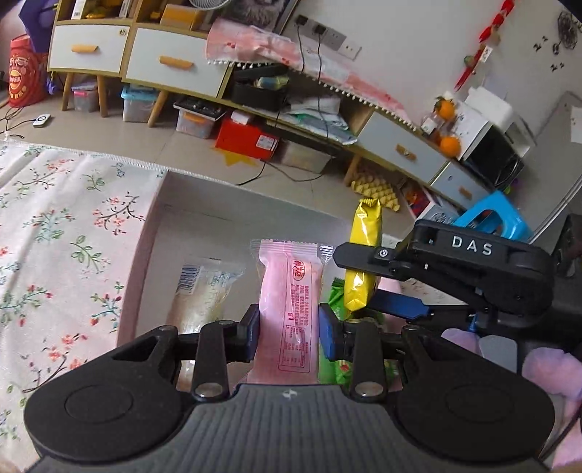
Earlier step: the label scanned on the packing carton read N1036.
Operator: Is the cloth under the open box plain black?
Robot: No, it's white with a floral print
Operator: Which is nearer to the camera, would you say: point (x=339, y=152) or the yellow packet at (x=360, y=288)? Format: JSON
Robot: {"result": "yellow packet at (x=360, y=288)"}
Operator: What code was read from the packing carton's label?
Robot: N1036
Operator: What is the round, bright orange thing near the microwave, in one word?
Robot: Fruit
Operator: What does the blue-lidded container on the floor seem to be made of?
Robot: Clear plastic
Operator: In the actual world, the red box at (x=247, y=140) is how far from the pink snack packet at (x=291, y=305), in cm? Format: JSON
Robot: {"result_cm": 93.1}
